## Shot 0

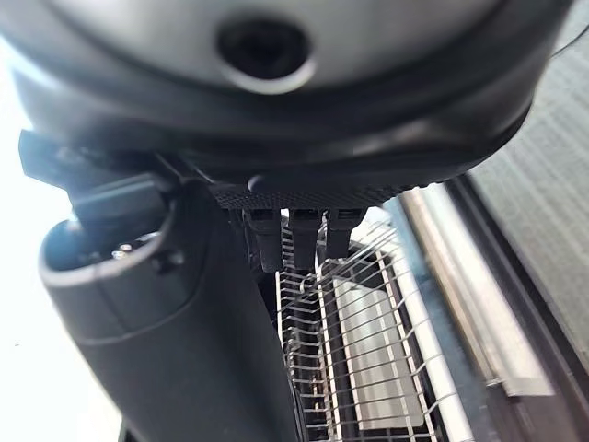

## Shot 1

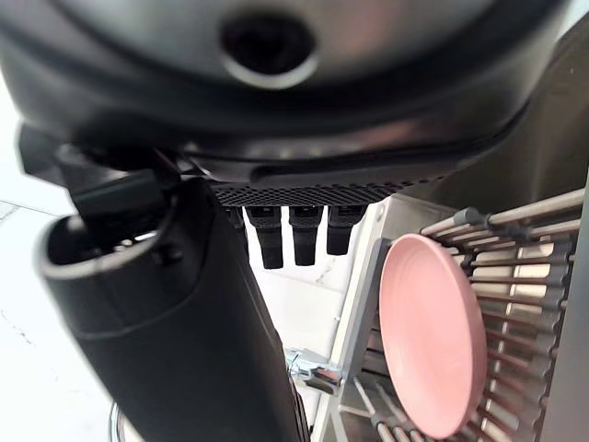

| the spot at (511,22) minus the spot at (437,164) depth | -2.1 cm. |
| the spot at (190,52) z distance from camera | 4.2 cm. |
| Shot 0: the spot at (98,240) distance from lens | 5.9 cm. |
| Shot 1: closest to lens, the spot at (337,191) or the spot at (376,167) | The spot at (376,167). |
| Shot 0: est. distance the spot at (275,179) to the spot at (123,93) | 3.5 cm. |
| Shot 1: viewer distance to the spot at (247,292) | 6.8 cm. |
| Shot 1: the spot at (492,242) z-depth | 25.8 cm. |
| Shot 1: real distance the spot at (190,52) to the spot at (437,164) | 5.3 cm. |
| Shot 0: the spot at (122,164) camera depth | 5.7 cm. |
